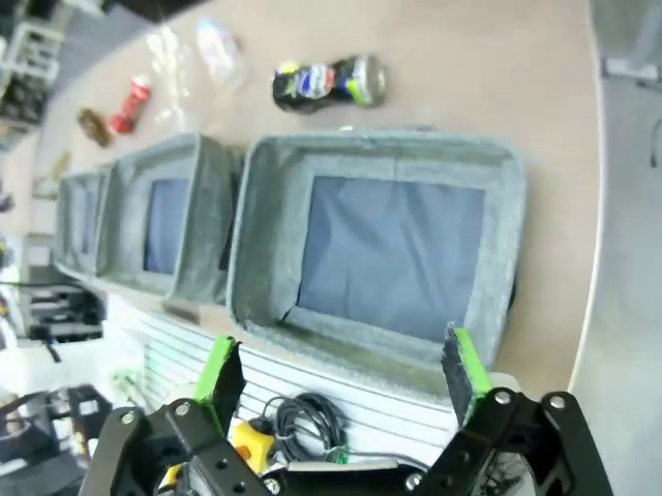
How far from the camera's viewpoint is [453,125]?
372mm

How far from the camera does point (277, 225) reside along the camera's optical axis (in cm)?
46.3

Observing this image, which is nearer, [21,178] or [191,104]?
[191,104]

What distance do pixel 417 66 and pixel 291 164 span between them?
0.19 m

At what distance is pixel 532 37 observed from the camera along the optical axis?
32.2cm

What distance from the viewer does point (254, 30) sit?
20.50 inches

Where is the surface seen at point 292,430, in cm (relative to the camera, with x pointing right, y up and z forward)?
(-7.2, -31.9, 63.6)

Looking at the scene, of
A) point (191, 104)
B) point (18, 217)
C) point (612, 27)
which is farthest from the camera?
point (18, 217)

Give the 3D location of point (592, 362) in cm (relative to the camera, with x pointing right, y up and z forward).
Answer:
(81.6, -33.5, 95.4)

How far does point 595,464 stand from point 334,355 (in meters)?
0.30

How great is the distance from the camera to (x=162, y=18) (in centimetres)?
95.5

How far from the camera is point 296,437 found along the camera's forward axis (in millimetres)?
632

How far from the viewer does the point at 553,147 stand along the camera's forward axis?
0.32 meters

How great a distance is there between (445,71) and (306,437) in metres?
0.61

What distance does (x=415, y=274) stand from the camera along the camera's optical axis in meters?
0.39

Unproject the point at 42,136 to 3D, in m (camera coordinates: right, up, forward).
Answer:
(-3.366, 1.381, 3.331)

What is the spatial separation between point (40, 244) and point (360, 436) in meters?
2.29

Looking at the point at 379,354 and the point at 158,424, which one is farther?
the point at 379,354

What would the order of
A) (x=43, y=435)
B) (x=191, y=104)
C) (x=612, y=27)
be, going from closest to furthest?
(x=191, y=104) → (x=612, y=27) → (x=43, y=435)

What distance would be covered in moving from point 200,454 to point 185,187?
1.857ft

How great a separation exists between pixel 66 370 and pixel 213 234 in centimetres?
68.2

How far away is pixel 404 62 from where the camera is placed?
398mm

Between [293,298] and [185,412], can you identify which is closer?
[185,412]
